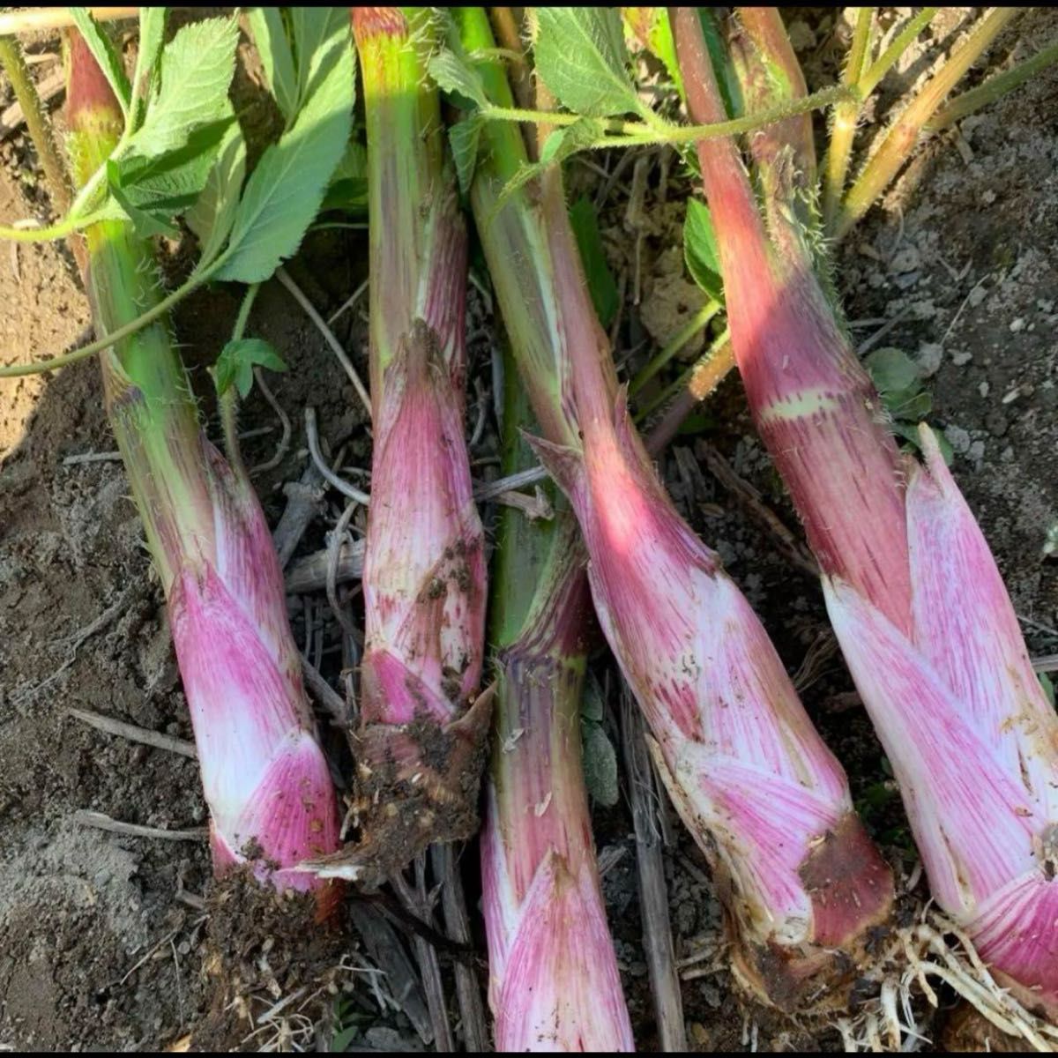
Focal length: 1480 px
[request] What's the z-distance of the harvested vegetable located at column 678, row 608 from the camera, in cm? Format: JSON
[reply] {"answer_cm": 30.9}
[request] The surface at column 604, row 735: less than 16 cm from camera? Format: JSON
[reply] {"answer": false}
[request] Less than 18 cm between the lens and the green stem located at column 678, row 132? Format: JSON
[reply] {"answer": false}
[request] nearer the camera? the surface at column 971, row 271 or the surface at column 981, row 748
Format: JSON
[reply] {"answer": "surface at column 981, row 748"}
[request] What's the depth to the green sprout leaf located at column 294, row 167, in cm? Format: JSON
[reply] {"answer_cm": 35.0}
